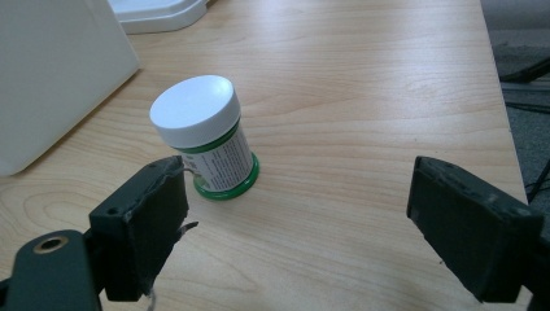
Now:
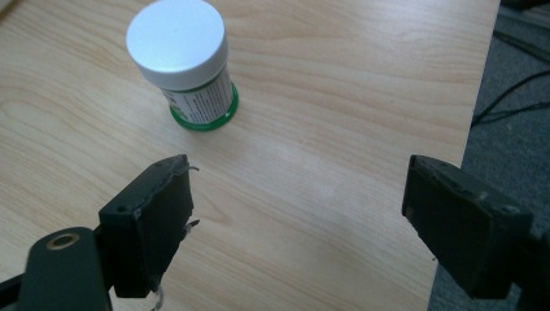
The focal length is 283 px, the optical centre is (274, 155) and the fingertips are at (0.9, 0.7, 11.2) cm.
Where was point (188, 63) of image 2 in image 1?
[202, 116]
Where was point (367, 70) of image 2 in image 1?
[381, 119]
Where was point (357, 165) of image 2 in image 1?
[397, 205]
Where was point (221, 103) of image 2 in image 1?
[240, 164]
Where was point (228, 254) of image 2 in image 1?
out of view
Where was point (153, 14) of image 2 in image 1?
[174, 91]
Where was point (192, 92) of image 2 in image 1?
[209, 150]
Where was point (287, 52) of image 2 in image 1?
[300, 120]
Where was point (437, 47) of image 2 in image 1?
[445, 88]
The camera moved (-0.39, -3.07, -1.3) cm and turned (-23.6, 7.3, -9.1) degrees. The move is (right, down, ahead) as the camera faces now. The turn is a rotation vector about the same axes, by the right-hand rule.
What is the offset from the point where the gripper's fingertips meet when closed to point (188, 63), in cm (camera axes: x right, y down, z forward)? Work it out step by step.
In image 1: (202, 116)
Lens distortion: small
With the camera's turn undone = (202, 116) rotated by (23.6, -7.3, 9.1) degrees = (165, -41)
Disparity in y = -41 − 63 = -104 px
Pixels from centre = -41 − 155 = -196 px
Depth = (focal length × move down − pixels from centre × move ahead) / disparity = (283 × (-3.07) − (-196) × (-1.3)) / (-104) = (-868.81 − 254.8) / (-104) = -1123.61 / (-104) = 10.8 cm
Right of the camera = (x − centre x) × depth / focal length = (188 − 274) × 10.8 / 283 = -3.3 cm
Down from the camera = (y − centre y) × depth / focal length = (63 − 155) × 10.8 / 283 = -3.5 cm
From the fingertips = (right, down, depth) − fingertips = (-3.3, -3.5, 10.8) − (0.9, 0.7, 11.2) = (-4.2, -4.2, -0.4) cm
If I closed now, would that point be between the fingertips? no
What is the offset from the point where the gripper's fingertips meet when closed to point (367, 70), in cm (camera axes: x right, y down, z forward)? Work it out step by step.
In image 1: (381, 119)
Lens distortion: small
With the camera's turn undone = (381, 119) rotated by (23.6, -7.3, 9.1) degrees = (367, 9)
Disparity in y = 9 − 70 = -61 px
Pixels from centre = 9 − 155 = -146 px
Depth = (focal length × move down − pixels from centre × move ahead) / disparity = (283 × (-3.07) − (-146) × (-1.3)) / (-61) = (-868.81 − 189.8) / (-61) = -1058.61 / (-61) = 17.4 cm
Right of the camera = (x − centre x) × depth / focal length = (367 − 274) × 17.4 / 283 = 5.7 cm
Down from the camera = (y − centre y) × depth / focal length = (70 − 155) × 17.4 / 283 = -5.2 cm
From the fingertips = (right, down, depth) − fingertips = (5.7, -5.2, 17.4) − (0.9, 0.7, 11.2) = (4.8, -5.9, 6.2) cm
If I closed now, would that point be between the fingertips? no
